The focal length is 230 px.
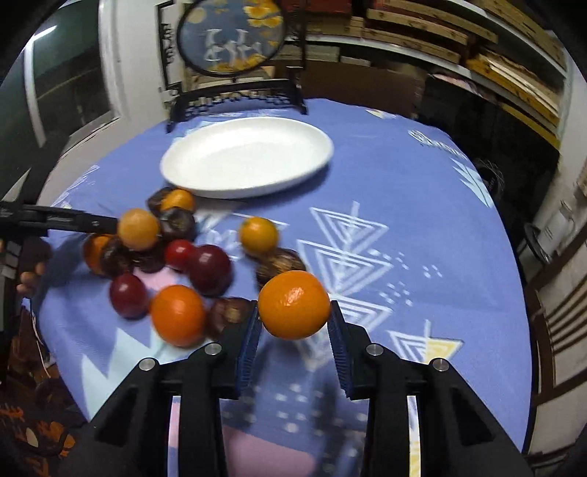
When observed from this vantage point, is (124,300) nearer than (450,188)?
Yes

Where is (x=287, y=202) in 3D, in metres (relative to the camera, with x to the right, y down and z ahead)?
(-0.009, -0.055, 0.259)

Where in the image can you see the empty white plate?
(206, 183)

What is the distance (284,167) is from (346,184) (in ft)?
0.297

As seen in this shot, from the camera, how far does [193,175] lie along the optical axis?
0.957 ft

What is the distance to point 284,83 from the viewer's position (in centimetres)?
50.8

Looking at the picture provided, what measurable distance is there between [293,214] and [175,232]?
0.125 m

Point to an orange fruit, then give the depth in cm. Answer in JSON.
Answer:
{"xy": [293, 304], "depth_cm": 9.4}

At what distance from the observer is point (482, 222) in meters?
0.236

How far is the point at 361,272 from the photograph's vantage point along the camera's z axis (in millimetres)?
195

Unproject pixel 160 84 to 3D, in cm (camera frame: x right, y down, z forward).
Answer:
(-90.8, -111.5, 100.9)

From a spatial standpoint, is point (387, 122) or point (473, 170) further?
point (387, 122)

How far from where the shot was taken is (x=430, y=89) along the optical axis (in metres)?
0.751

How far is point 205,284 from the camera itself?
0.162 meters

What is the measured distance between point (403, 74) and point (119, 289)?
1.351m

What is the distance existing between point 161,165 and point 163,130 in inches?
14.28

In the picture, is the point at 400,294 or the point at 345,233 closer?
the point at 400,294

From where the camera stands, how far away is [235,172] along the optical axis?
0.296m

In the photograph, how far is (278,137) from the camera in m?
0.368
